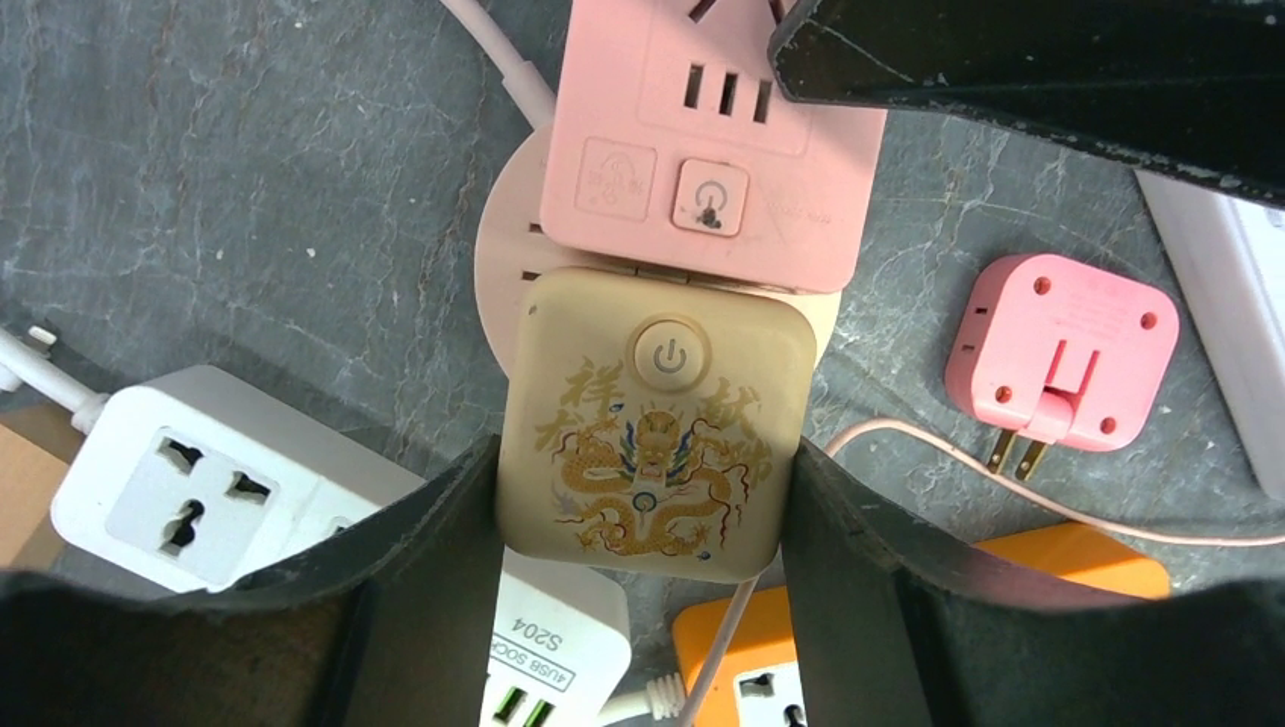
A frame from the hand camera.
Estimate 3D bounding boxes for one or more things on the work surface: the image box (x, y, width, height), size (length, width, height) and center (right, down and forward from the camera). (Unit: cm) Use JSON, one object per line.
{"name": "pink plug adapter", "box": [946, 254, 233, 226], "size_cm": [6.8, 6.7, 1.6], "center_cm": [13.4, 0.2, 21.4]}

